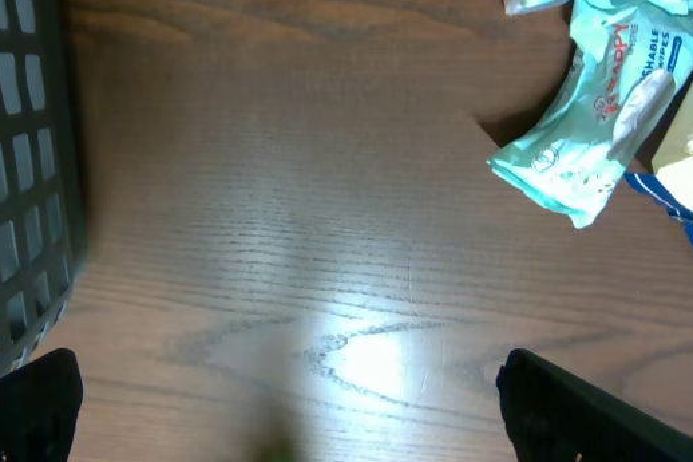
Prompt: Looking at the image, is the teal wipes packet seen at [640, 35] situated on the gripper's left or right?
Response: right

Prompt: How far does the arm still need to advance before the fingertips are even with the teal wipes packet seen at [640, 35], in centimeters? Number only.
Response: 14.4

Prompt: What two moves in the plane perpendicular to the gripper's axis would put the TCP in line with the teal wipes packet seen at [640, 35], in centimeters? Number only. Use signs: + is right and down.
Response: (16.3, -6.2)

